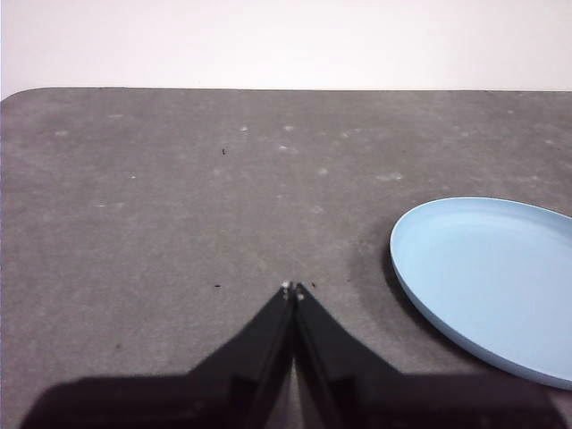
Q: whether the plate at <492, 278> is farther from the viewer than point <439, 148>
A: No
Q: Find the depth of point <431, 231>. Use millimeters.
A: It's 370 millimeters away.
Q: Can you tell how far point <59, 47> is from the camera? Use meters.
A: Depth: 0.69 meters.
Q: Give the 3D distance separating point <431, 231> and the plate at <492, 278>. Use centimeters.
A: Estimated: 7 centimeters.
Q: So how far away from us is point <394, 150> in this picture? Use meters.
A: It's 0.55 meters away.
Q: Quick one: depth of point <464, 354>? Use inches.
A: About 11 inches.
